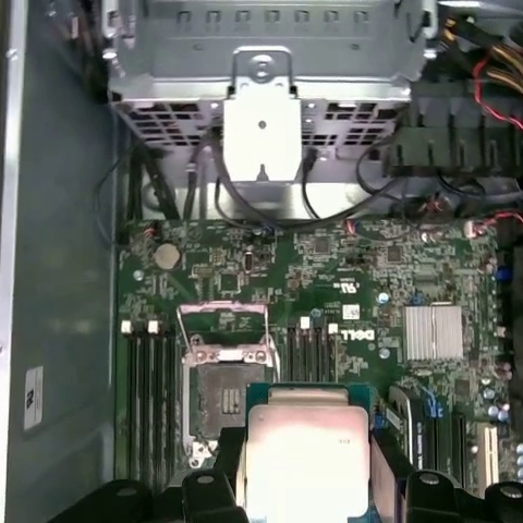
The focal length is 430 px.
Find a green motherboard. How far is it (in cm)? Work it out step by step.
Location: (337, 304)
Edges: (117, 353), (499, 357)
Span in pixels = √((499 − 117)² + (357 − 353)²) = 382 px
Real span ≈ 30.2 cm
Depth = focal length × real span / span in pixels = 430 × 30.2 / 382 = 34.0 cm
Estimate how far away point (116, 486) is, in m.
0.101
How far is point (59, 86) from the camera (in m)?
0.245
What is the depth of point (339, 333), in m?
0.342
